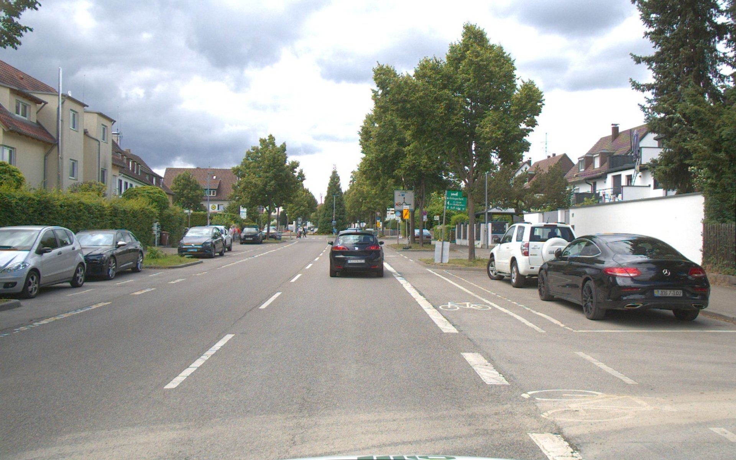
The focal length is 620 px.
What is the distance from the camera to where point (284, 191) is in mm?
69554

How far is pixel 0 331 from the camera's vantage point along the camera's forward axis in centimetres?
943

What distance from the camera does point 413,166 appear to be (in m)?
42.1

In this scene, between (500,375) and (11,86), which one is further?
(11,86)

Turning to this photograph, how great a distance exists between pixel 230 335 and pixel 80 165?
32.8 metres

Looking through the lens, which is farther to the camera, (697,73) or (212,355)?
(697,73)

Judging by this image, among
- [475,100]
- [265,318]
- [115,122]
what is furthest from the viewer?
[115,122]

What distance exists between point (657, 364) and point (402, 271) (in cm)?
1548

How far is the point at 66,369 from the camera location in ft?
22.2

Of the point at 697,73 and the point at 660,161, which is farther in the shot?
the point at 660,161

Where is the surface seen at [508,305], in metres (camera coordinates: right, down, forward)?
(2.67, 1.50, 12.35)

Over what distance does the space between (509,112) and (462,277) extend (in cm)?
830

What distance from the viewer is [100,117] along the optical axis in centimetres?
4063

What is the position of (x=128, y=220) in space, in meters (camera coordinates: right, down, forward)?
(-13.36, -0.30, 33.77)

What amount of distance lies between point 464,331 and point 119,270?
1418 cm

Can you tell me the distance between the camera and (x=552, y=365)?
7.05 meters

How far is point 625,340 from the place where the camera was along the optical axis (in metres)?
8.55

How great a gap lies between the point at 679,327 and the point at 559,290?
10.1 feet

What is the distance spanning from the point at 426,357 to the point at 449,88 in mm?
19083

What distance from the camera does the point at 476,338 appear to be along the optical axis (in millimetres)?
8701

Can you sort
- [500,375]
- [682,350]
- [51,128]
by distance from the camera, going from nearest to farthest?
[500,375] → [682,350] → [51,128]

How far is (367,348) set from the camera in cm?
800

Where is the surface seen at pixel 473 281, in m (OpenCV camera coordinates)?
(2.88, 1.54, 17.97)
